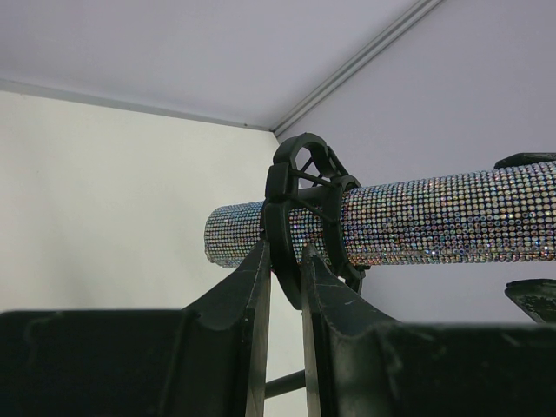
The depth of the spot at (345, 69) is 87.6 cm.
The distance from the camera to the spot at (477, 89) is 73.3 cm.
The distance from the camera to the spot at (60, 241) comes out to 39.8 cm.
